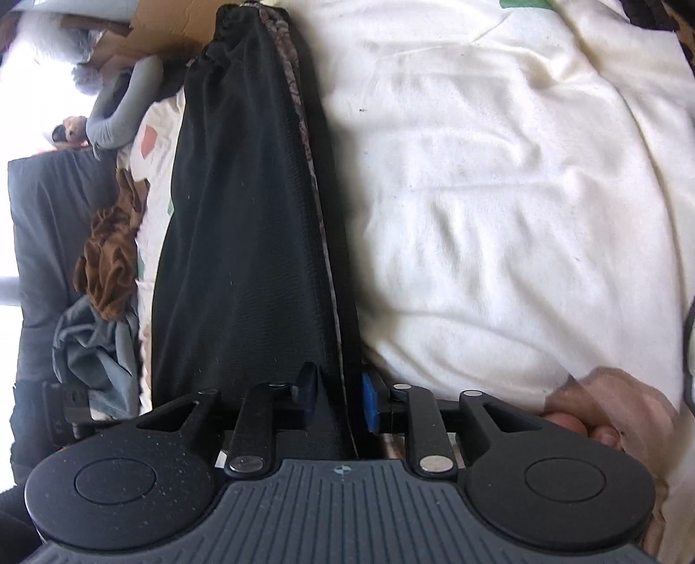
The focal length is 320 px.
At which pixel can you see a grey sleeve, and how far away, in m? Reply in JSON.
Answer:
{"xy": [126, 104], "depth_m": 0.538}

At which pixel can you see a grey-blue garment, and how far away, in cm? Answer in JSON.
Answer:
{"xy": [95, 352], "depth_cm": 65.4}

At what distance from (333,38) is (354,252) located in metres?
0.18

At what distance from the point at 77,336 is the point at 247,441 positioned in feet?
2.88

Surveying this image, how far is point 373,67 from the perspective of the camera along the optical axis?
158mm

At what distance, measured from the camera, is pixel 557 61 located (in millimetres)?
80

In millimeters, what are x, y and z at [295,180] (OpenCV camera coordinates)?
(-26, -58, 155)

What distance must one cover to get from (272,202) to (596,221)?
15.7 cm

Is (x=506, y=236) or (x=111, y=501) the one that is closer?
(x=111, y=501)

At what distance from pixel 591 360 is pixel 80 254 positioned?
103.7 centimetres

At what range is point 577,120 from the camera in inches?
3.09

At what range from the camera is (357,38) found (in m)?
0.17

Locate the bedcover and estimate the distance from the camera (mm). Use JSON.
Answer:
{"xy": [499, 195], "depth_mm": 107}

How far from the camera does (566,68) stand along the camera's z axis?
3.08 inches

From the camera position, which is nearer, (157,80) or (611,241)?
(611,241)

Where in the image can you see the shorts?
[243,225]

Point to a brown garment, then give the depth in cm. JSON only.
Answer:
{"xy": [111, 264], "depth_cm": 61.1}

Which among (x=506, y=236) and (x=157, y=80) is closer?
(x=506, y=236)

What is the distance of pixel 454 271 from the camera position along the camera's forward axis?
122 millimetres

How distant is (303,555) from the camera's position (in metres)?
0.04

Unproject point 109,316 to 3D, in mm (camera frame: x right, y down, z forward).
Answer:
(-566, 51, 615)

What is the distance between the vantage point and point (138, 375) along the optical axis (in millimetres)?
644
